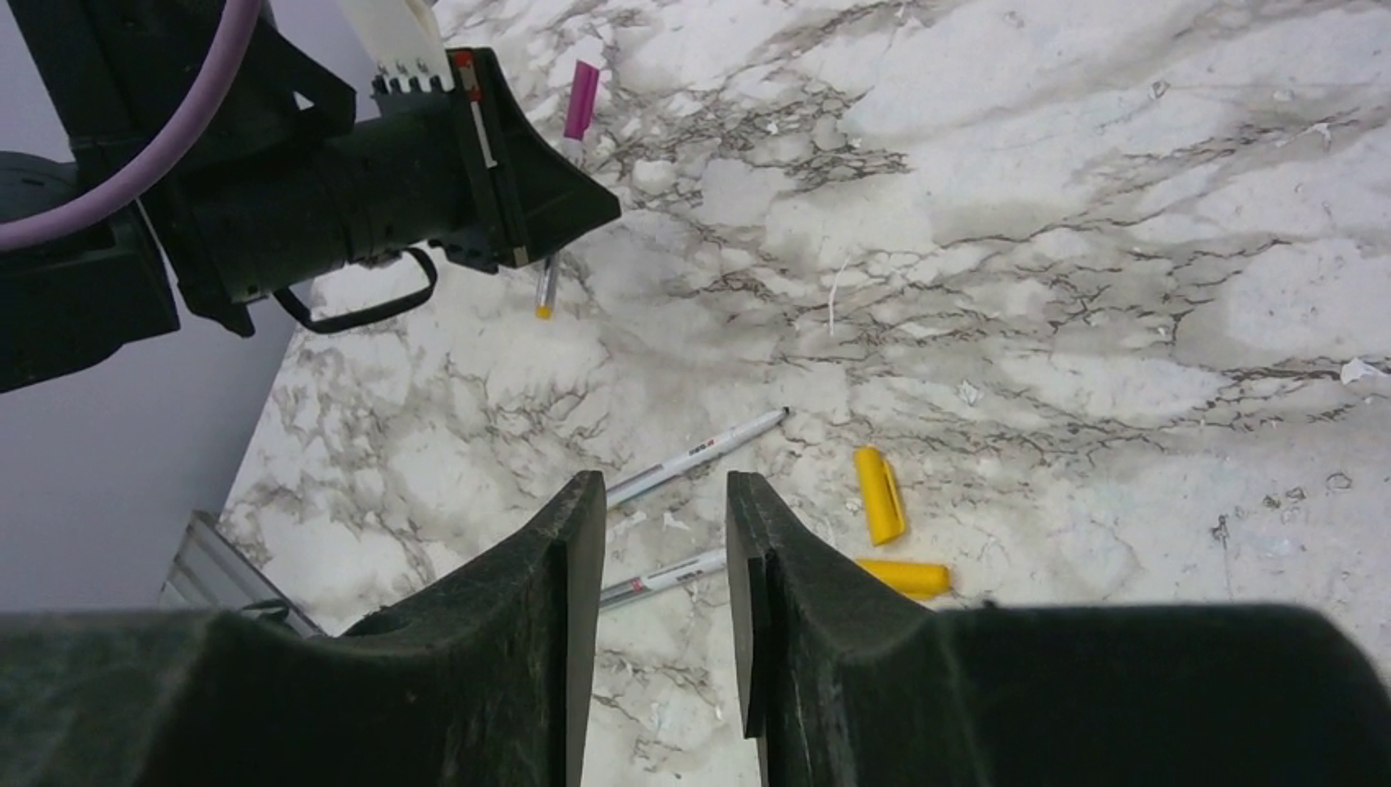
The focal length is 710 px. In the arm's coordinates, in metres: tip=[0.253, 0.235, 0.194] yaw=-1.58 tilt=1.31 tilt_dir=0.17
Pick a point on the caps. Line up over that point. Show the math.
Caps: pixel (880, 494)
Where the gripper would land: (922, 574)
Offset right in the image ≈ -0.013 m
Offset up in the image ≈ 0.034 m
Image right, in the arm's axes = (cos(yaw), sin(yaw)) = (cos(-1.58), sin(-1.58)) = (-0.009, -1.000)
Image up, in the arm's axes = (-sin(yaw), cos(yaw)) = (1.000, -0.009)
Move = offset right * image right + offset up * image up = -0.013 * (-0.009, -1.000) + 0.034 * (1.000, -0.009) = (0.034, 0.013) m
Target = tip + move = (0.253, 0.235) + (0.034, 0.013) = (0.287, 0.248) m
Distance to move = sqrt(0.034^2 + 0.013^2) = 0.036 m
Lined up before moving (within 0.02 m)? 0.036 >= 0.02, so no
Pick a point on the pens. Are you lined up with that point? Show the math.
Pens: pixel (665, 574)
Where the gripper would land: (922, 574)
Offset right in the image ≈ -0.125 m
Offset up in the image ≈ 0.011 m
Image right, in the arm's axes = (cos(yaw), sin(yaw)) = (cos(-1.58), sin(-1.58)) = (-0.009, -1.000)
Image up, in the arm's axes = (-sin(yaw), cos(yaw)) = (1.000, -0.009)
Move = offset right * image right + offset up * image up = -0.125 * (-0.009, -1.000) + 0.011 * (1.000, -0.009) = (0.012, 0.125) m
Target = tip + move = (0.253, 0.235) + (0.012, 0.125) = (0.265, 0.360) m
Distance to move = sqrt(0.012^2 + 0.125^2) = 0.126 m
Lined up (within 0.02 m)? 0.126 >= 0.02, so no
